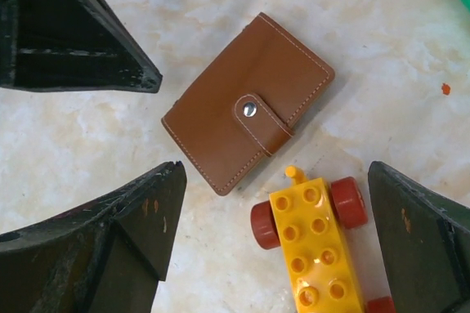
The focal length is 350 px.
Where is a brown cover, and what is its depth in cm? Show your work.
Pixel: (266, 72)
Endpoints: (192, 161), (303, 45)
Size in pixels = sqrt((303 - 192)**2 + (161 - 45)**2) = 161 px
Real size ~ 10.3 cm
Depth = focal length * real size / size in pixels = 350 * 10.3 / 161 = 22.4 cm
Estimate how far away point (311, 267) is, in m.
0.180
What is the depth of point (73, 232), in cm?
7.6
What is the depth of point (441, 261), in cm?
8.2
